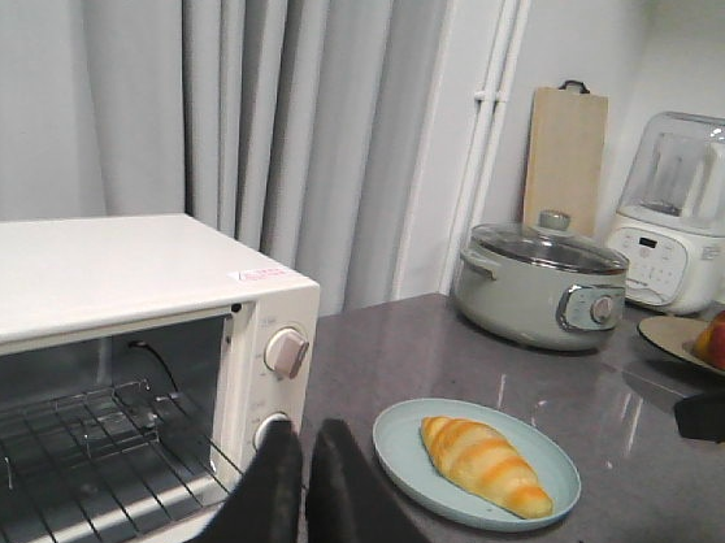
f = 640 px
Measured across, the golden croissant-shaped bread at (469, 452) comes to 61 millimetres.
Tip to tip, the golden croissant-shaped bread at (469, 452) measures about 129 millimetres.
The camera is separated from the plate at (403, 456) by 628 millimetres.
